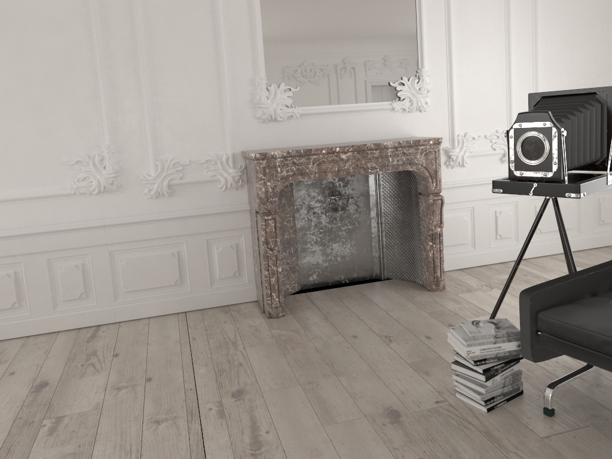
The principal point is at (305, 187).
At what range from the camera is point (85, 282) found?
13.1 feet

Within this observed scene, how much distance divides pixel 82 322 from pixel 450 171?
3.28 metres

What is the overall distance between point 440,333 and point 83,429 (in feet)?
7.15

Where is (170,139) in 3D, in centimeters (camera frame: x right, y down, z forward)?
(-104, -37, 405)

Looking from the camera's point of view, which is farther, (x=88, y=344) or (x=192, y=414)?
(x=88, y=344)

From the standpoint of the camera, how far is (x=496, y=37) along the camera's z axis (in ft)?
15.4

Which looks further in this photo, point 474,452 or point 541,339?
point 541,339

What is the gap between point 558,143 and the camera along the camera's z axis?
9.39 ft

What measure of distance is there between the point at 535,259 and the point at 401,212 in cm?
149

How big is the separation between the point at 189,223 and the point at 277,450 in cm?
214

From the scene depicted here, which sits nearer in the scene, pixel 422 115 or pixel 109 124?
pixel 109 124

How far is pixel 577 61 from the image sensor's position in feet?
16.3

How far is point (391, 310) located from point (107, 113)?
8.39 ft

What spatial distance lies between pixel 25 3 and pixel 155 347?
8.39 feet

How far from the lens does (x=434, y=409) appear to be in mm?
2591

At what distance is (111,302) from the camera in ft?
13.3

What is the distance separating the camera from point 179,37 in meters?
4.00

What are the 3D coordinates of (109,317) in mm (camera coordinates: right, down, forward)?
(-1509, 999, 4048)

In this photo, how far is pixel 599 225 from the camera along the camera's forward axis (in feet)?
17.1

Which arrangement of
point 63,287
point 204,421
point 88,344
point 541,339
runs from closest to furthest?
point 541,339
point 204,421
point 88,344
point 63,287

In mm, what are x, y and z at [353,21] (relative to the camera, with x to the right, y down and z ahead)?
(391, -1361, 4345)

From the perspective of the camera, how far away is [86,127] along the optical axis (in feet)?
12.8

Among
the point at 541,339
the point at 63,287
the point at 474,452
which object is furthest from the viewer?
the point at 63,287
